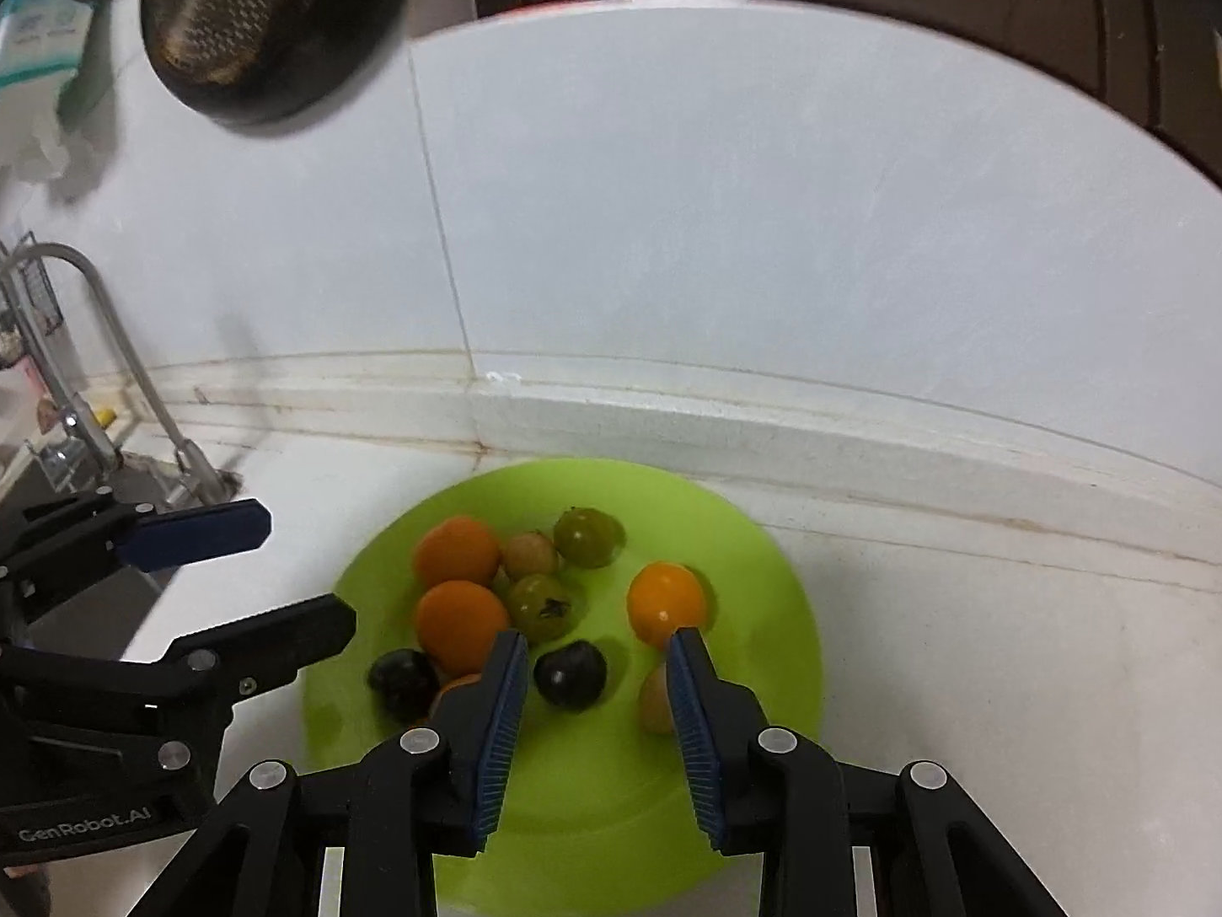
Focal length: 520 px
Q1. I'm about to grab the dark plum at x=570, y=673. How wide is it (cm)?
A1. 2.8 centimeters

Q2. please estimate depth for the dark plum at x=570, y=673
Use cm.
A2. 18.5 centimeters

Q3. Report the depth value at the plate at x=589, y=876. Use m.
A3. 0.139 meters

